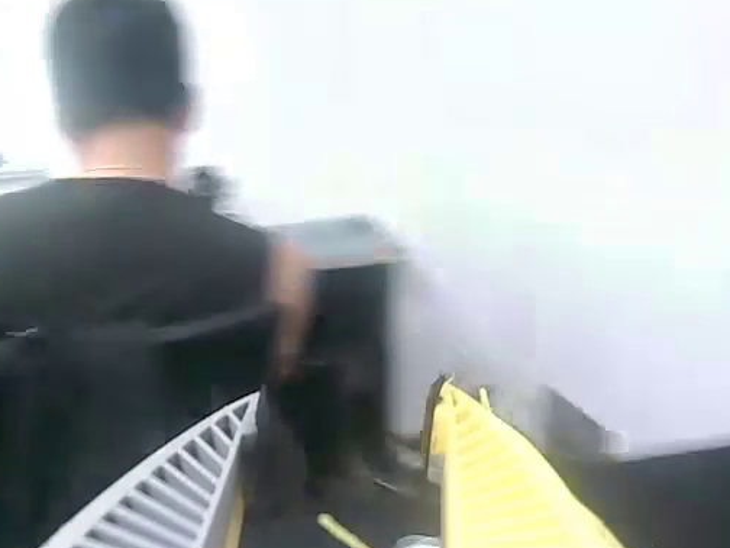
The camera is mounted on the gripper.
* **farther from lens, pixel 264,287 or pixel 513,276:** pixel 513,276
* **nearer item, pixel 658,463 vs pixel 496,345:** pixel 658,463
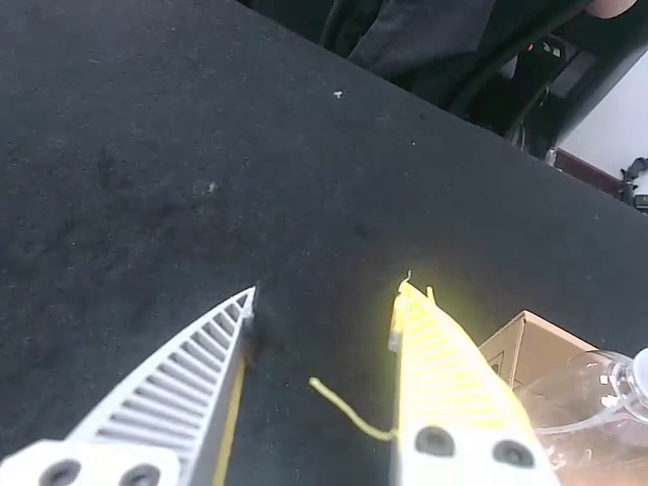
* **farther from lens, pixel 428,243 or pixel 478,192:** pixel 478,192
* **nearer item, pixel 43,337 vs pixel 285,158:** pixel 43,337
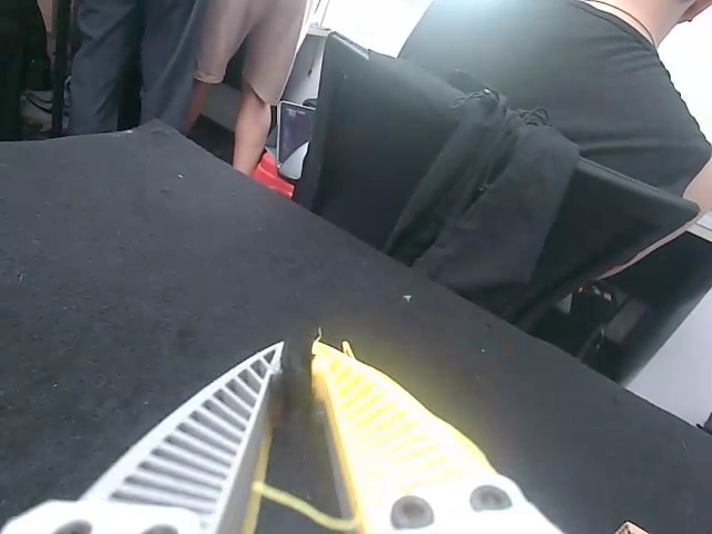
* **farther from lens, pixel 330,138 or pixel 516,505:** pixel 330,138
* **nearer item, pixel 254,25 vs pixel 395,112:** pixel 395,112
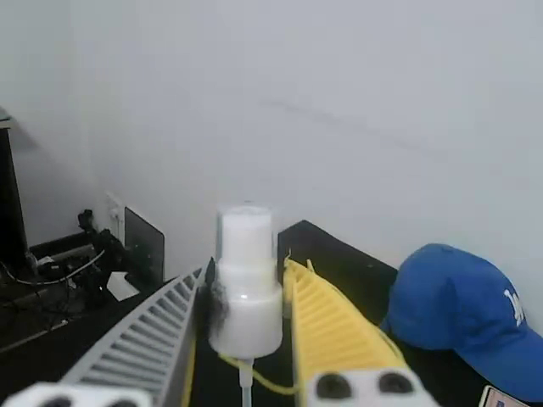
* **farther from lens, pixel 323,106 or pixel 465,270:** pixel 323,106
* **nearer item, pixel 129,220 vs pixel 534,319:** pixel 534,319
